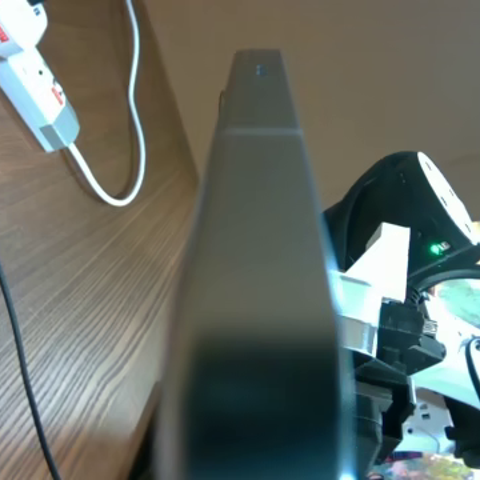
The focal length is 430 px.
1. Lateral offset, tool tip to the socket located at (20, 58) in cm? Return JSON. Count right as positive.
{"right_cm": -22.0}
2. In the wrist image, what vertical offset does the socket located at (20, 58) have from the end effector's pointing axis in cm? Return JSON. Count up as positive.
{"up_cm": 5.0}
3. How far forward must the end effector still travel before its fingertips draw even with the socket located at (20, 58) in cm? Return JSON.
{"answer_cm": 36.0}
